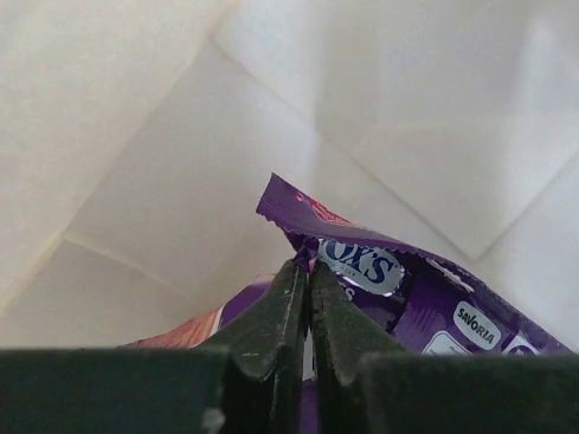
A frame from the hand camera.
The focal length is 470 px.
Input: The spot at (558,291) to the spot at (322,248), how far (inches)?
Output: About 4.2 in apart.
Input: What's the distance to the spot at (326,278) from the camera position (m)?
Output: Roughly 0.123 m.
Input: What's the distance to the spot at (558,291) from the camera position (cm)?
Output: Approximately 18.1 cm.
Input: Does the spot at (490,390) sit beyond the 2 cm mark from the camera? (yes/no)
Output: yes
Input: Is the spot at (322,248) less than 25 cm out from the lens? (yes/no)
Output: yes
